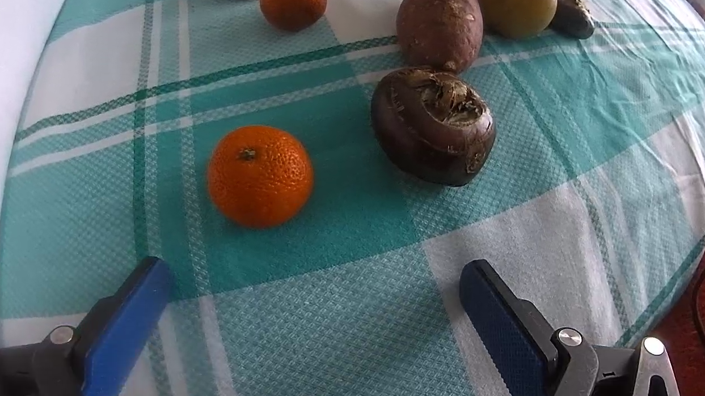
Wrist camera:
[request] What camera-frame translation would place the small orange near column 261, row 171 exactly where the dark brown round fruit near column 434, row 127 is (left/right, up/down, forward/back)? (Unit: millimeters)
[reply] 54 to the right; 14 up; 4 forward
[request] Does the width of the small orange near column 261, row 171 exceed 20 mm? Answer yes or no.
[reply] Yes.
